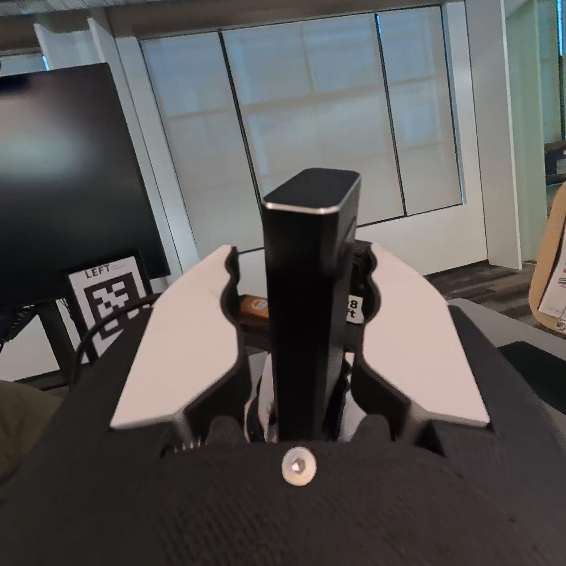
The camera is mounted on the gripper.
3D distance between the hub at pixel [302, 292] and the black monitor at pixel [42, 179]	1.67m
3D distance between the orange-brown plug at pixel [253, 305] and the point at [477, 161]	3.72m
3D distance between the point at [418, 45] and the point at [76, 415]	3.93m
3D distance between the point at [402, 239] and the point at [110, 18]	3.33m
3D distance between the point at [339, 320] and the point at [375, 30]	3.73m
the hub at pixel [302, 292] depth estimate	0.10m
